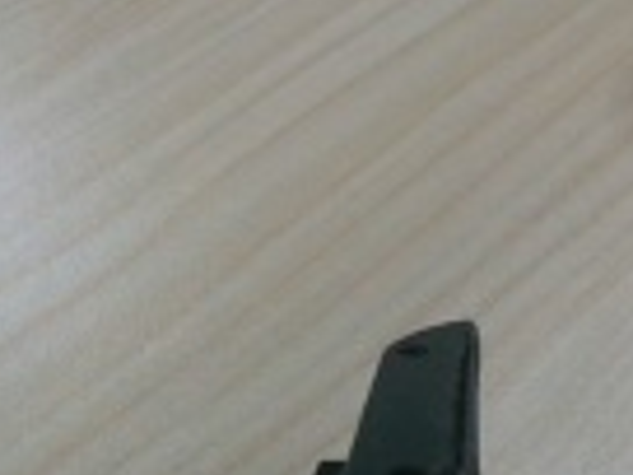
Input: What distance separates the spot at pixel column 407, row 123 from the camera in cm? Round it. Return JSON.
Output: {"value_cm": 20}
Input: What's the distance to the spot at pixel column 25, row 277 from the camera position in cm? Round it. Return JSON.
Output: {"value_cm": 20}
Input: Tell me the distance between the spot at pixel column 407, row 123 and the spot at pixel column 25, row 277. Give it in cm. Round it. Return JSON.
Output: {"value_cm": 8}
